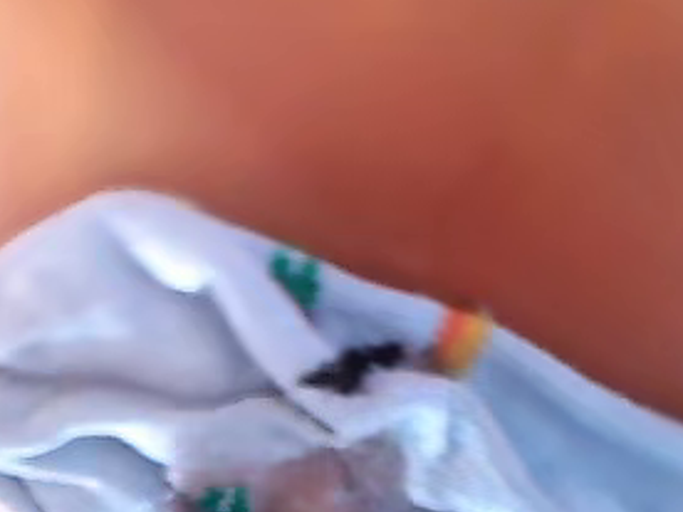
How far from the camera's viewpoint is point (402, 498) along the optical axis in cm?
12.1

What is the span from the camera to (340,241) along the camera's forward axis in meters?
0.118

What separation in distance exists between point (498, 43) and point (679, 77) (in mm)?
16

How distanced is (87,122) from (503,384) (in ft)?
0.169

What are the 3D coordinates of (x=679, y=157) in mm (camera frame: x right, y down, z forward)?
(31, -9, 109)

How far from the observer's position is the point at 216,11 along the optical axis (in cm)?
11.2

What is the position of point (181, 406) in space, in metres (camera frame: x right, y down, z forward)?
(-0.017, 0.016, 0.121)

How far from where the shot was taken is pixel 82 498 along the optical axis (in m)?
0.124

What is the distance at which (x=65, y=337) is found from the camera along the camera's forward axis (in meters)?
0.122

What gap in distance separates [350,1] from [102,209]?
0.034 meters

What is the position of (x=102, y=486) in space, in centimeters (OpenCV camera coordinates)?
(-2.7, 2.6, 12.3)

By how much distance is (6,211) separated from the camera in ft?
0.405

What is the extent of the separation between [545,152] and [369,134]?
17 mm

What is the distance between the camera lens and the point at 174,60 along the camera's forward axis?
11.5 centimetres

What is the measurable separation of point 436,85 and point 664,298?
3.0 centimetres

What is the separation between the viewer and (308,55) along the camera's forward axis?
0.368ft

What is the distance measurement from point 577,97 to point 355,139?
0.069 ft

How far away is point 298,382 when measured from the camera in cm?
11.7
